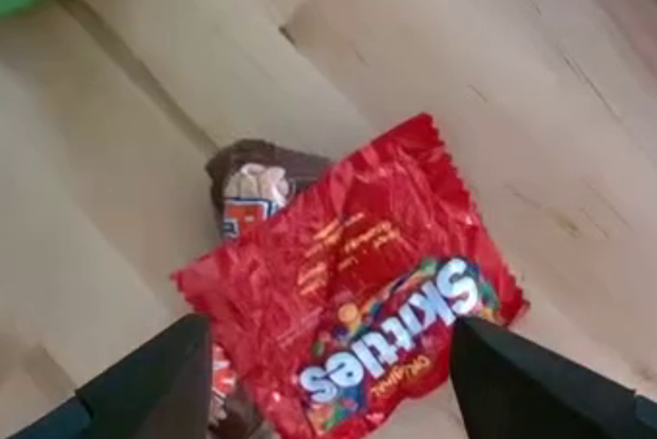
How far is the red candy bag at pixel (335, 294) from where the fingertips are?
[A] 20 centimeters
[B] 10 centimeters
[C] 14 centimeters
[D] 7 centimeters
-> D
